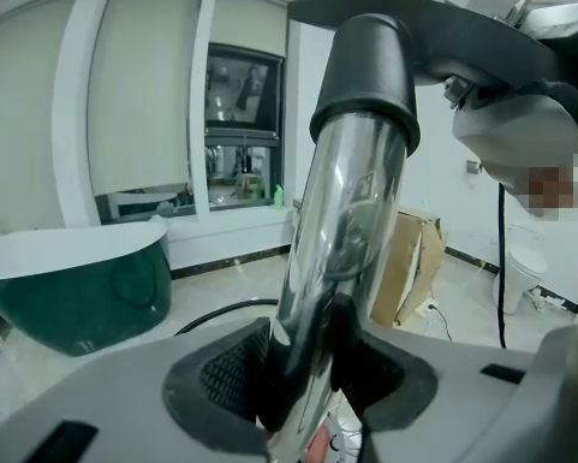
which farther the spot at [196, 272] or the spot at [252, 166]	spot at [252, 166]
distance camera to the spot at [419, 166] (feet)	6
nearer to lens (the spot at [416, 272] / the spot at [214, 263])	spot at [416, 272]
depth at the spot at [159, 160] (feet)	4
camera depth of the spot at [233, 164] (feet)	5
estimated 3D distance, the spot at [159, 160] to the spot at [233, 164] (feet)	2
